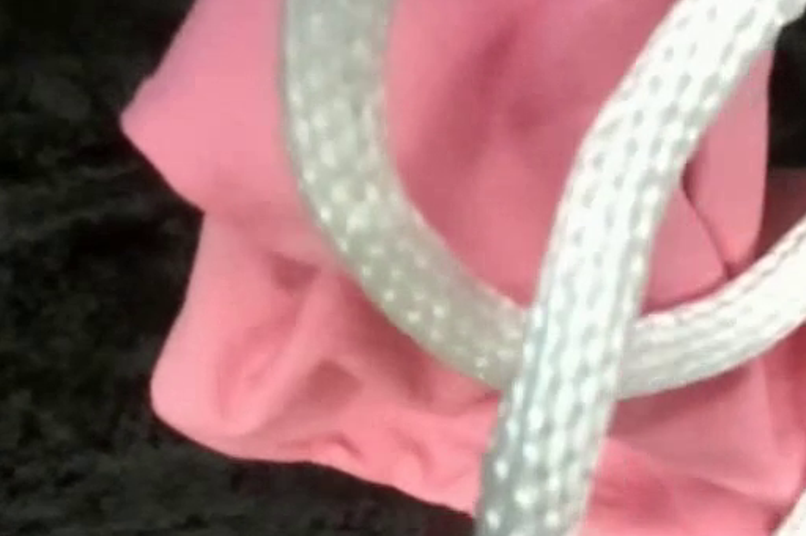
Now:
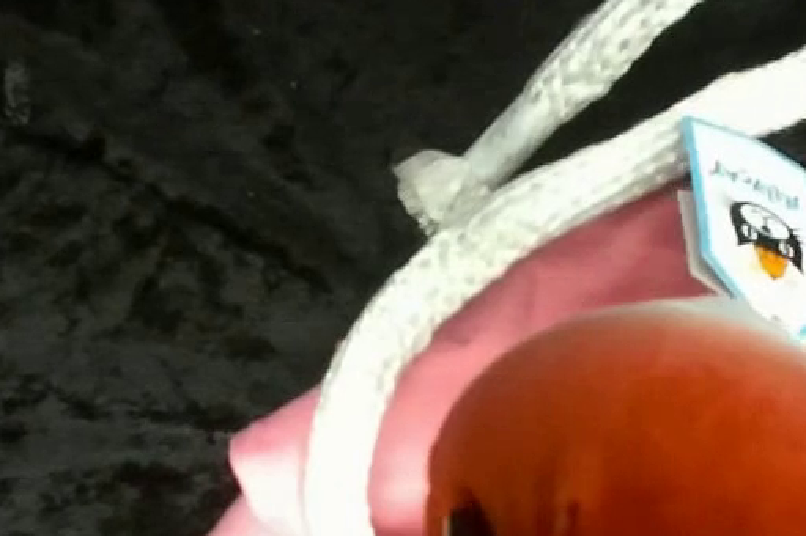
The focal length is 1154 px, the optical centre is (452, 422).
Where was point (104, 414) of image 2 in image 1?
[36, 171]
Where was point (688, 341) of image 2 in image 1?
out of view
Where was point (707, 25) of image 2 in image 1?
out of view
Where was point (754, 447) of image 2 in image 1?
out of view
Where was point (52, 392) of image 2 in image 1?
out of view
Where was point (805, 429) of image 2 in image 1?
out of view
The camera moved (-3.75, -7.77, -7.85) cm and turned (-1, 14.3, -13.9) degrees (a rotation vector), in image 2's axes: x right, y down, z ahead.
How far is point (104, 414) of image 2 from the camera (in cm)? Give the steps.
Same point in image 1: (36, 171)
Lens distortion: small
With the camera's turn undone = (36, 171) rotated by (1, -14.3, 13.9) degrees = (-240, -26)
Parallax in y = -26 - 414 = -440 px
Pixels from centre = -26 - 422 = -448 px
Depth = (focal length × move down - pixels from centre × move ahead) / parallax = (1154 × (-7.77) - (-448) × (-7.85)) / (-440) = (-8966.58 - 3516.8) / (-440) = -12483.38 / (-440) = 28.4 cm
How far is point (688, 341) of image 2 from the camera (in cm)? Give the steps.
Same point in image 1: out of view, so can't triangulate
Estimated depth ≈ 15.6 cm
